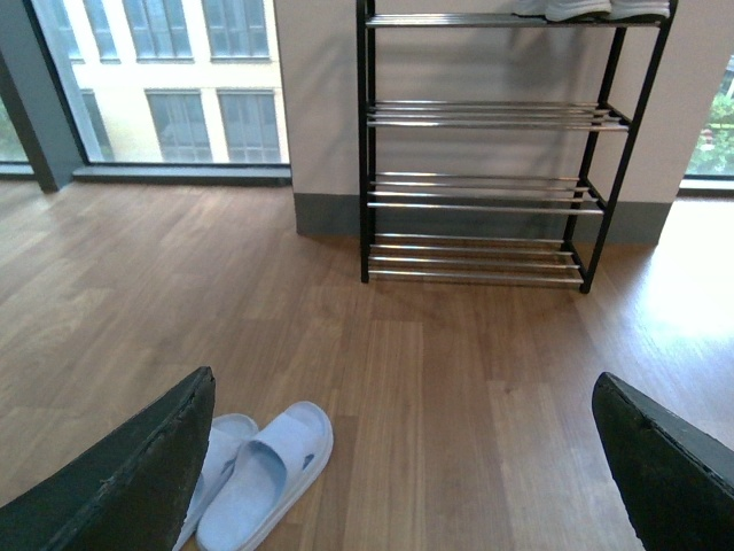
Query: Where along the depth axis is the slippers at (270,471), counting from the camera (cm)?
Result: 62
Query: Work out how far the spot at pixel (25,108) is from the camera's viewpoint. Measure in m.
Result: 1.38
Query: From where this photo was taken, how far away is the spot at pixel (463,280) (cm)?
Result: 102
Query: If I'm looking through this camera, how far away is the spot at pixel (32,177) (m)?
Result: 1.55
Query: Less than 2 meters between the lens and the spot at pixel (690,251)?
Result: Yes
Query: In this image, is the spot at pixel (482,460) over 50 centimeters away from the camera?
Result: Yes
